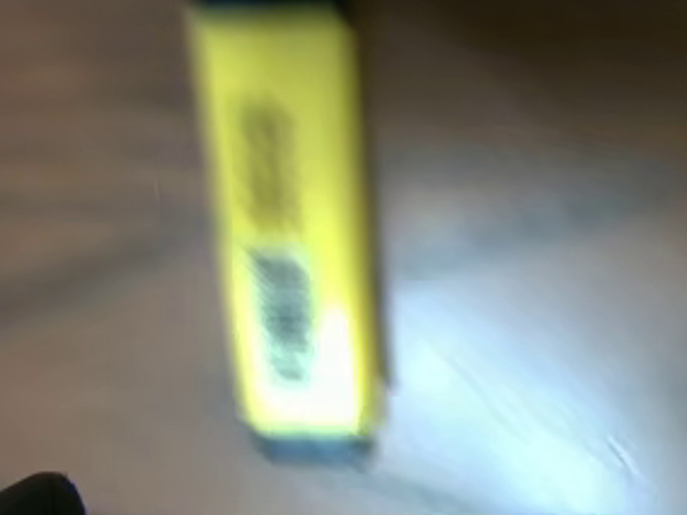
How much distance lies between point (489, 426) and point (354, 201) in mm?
55

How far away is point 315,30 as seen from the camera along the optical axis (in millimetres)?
126

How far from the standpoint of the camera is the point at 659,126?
0.132m

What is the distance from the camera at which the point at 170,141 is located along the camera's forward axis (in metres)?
0.154

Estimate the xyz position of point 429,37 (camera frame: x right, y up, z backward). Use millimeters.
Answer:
(15, 39, -137)

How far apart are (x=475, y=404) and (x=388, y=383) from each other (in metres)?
0.018

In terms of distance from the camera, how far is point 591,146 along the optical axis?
13.5 cm

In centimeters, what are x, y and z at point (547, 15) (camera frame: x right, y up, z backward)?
(3.5, 4.2, -13.1)

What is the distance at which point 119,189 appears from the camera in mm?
159

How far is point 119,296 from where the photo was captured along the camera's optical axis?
6.55 inches

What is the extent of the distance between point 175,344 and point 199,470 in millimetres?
29

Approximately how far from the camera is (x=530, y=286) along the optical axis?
146 millimetres

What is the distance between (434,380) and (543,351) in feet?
0.074

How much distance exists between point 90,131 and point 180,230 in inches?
0.98

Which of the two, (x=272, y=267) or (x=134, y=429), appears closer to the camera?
(x=272, y=267)

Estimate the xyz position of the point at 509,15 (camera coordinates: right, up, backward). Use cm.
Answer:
(2.9, 4.2, -13.3)

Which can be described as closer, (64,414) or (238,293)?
(238,293)

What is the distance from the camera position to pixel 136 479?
0.179 meters

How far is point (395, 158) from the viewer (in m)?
0.145

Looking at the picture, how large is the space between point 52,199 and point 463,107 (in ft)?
0.272

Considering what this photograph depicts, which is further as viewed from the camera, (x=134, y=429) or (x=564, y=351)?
(x=134, y=429)
